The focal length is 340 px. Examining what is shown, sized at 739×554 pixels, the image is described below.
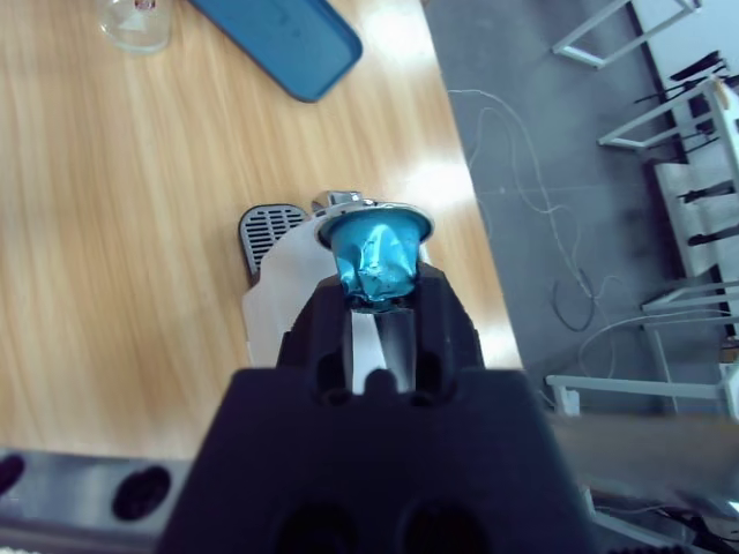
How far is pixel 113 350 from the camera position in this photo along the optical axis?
0.998 feet

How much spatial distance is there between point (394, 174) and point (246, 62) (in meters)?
0.231

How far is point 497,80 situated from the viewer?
2003 millimetres

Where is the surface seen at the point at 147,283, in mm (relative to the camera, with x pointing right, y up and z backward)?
(-221, 9, -326)

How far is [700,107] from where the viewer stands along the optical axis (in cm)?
227.9

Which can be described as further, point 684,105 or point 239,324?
point 684,105

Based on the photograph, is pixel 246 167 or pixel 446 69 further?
pixel 446 69

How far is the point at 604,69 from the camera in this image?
2813 mm

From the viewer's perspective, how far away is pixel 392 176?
0.503 meters

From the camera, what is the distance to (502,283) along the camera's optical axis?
1.736 m

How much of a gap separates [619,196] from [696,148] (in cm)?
118.2

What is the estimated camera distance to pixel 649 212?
279.2 centimetres

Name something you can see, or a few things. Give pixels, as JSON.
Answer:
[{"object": "blue capsule", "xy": [375, 260]}]

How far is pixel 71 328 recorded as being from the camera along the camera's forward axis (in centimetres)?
29.1

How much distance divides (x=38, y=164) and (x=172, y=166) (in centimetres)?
10.8

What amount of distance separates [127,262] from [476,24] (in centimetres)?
242.0

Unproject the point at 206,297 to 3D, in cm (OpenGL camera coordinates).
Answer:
(-17.6, -0.5, -35.0)

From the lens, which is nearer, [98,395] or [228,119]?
[98,395]
